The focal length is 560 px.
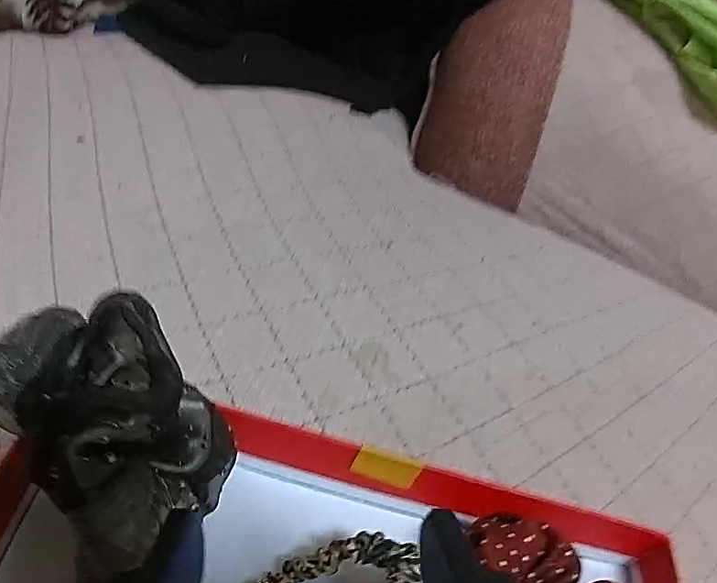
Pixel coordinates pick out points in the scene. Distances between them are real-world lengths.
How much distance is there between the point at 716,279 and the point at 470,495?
41.6 cm

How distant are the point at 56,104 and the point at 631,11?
0.542m

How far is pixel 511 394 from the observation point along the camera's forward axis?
29.0cm

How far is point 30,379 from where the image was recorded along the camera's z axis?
114 millimetres

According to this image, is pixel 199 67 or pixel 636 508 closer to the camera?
pixel 636 508

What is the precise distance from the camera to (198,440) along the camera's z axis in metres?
0.160

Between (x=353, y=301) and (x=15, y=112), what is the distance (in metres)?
0.330

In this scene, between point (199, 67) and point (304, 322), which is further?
point (199, 67)

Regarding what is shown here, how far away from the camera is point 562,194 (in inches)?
18.74

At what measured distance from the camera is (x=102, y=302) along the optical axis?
0.134 metres

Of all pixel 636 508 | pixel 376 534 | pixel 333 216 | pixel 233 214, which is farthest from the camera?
pixel 333 216

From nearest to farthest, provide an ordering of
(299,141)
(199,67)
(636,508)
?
(636,508) < (299,141) < (199,67)

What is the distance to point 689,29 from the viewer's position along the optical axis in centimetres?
41.6

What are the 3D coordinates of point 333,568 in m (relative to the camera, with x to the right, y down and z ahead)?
(-0.008, 0.095, 0.177)

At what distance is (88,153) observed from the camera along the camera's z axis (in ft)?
1.191

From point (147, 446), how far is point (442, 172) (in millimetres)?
429

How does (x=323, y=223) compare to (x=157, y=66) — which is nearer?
(x=323, y=223)

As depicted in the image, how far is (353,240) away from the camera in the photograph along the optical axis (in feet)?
1.189

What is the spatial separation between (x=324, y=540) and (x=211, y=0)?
1.698 ft

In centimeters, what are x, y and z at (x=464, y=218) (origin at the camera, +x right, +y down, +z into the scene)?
(8.3, -5.8, 43.5)

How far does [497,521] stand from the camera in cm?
19.5

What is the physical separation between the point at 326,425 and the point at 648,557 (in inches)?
6.33

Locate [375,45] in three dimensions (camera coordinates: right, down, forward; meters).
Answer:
(0.020, -0.239, 0.510)
